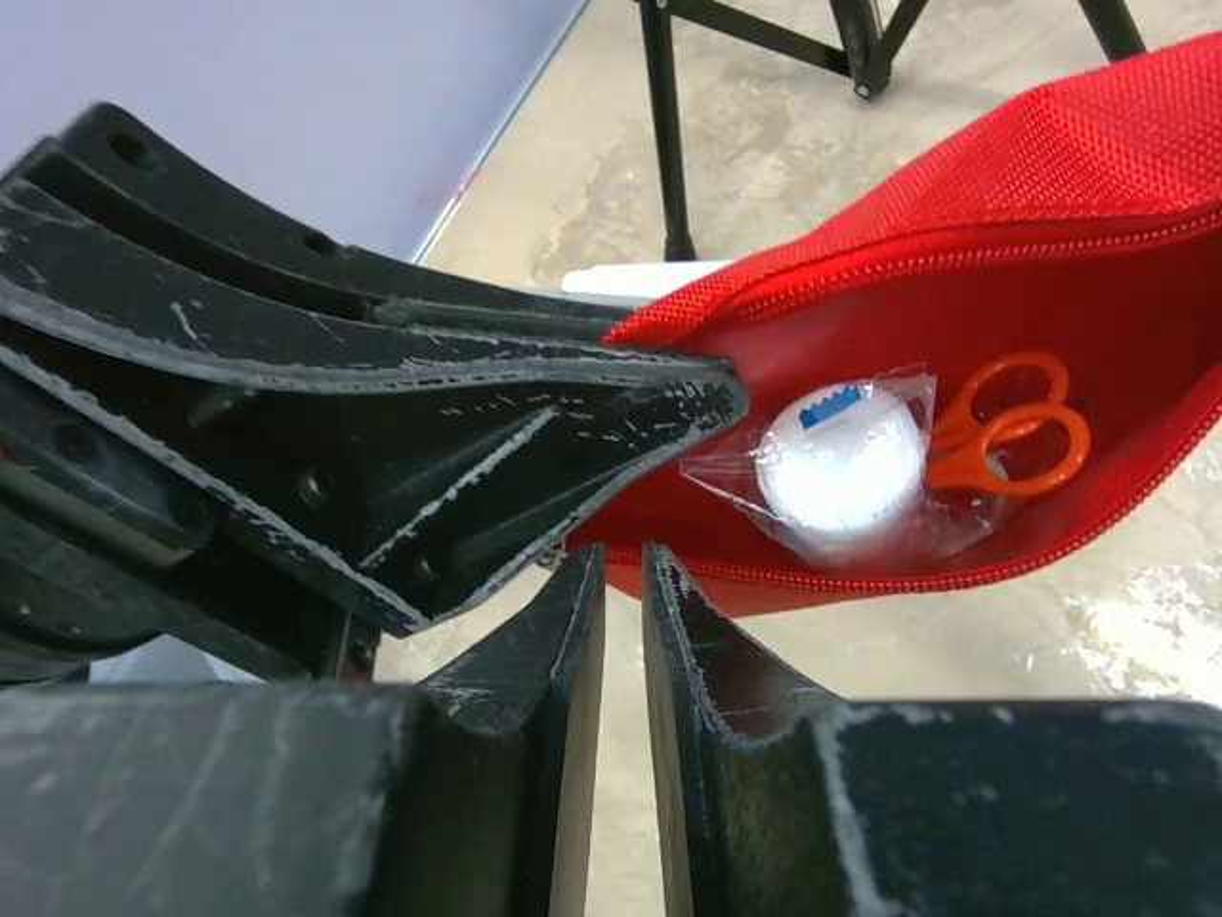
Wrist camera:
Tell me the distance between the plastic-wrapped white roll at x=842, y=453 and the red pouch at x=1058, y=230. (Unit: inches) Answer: 2.0 inches
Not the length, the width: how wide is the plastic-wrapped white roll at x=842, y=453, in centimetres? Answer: 3.1 centimetres
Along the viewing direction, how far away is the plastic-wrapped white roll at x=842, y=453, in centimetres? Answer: 14.1 centimetres
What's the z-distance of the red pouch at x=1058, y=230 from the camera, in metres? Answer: 0.111 metres
